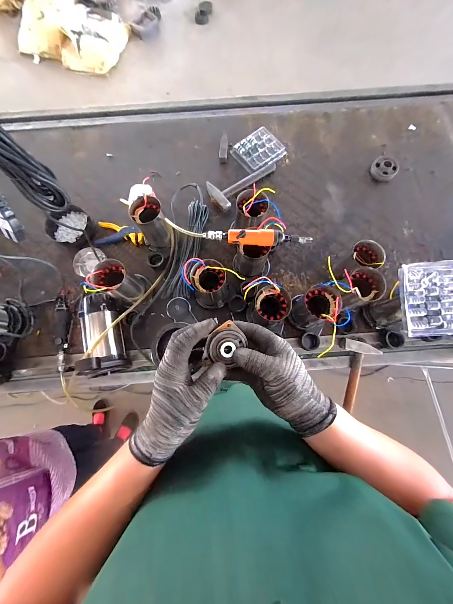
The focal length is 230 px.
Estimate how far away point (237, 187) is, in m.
0.83
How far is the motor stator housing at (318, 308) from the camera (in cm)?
63.4
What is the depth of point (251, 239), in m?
0.56
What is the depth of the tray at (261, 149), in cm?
87.8
